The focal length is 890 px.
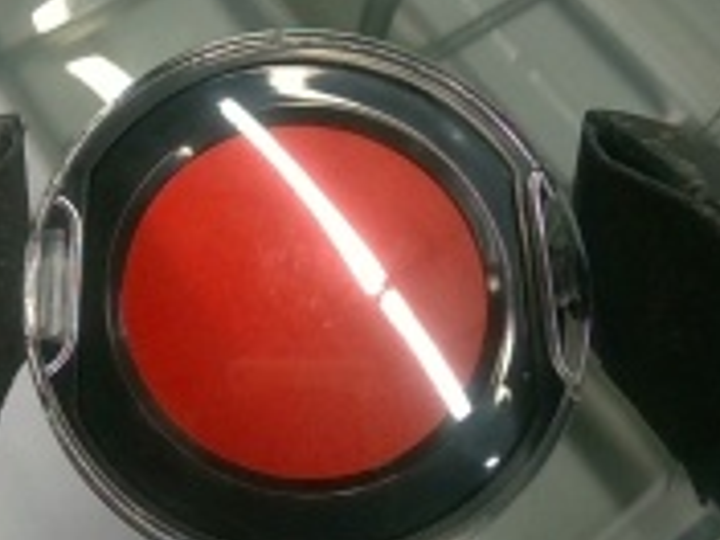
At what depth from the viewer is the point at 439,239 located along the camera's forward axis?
90mm

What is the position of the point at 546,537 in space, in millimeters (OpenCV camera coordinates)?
(31, 46, 165)

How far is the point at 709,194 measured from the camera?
8.5 cm

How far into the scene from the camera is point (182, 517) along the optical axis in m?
0.083

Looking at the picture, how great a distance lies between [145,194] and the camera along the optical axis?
8.8 cm

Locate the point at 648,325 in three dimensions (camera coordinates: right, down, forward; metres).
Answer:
(0.028, 0.005, 0.092)

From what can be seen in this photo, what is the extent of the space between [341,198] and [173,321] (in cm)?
2.1

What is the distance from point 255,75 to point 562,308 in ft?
0.127

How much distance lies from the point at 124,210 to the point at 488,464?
43 mm

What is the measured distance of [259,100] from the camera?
0.091 m

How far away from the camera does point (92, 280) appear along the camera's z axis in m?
0.087

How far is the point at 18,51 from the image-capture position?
0.183 metres

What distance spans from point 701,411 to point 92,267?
0.058 metres

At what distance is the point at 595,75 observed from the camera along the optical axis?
203 mm

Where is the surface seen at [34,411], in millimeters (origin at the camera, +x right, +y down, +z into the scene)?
(-60, 26, 159)

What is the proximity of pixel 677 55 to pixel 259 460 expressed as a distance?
15.5 centimetres

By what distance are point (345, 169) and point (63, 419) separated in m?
0.037

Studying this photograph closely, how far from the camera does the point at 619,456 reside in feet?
0.565
